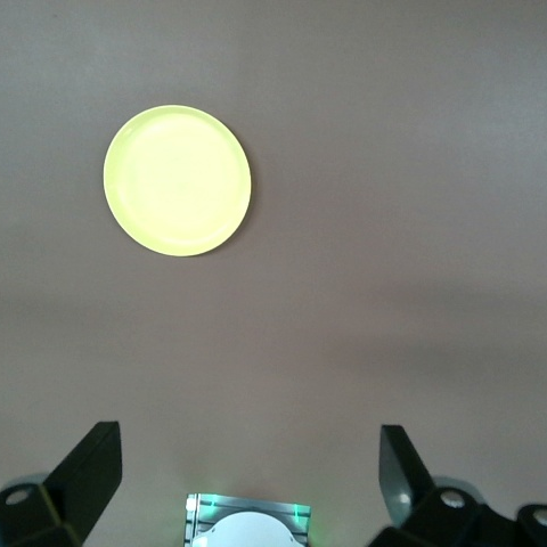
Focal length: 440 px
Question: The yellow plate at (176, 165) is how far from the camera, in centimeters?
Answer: 56.0 cm.

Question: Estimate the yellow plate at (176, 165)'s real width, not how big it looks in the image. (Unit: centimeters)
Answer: 18.6 cm.

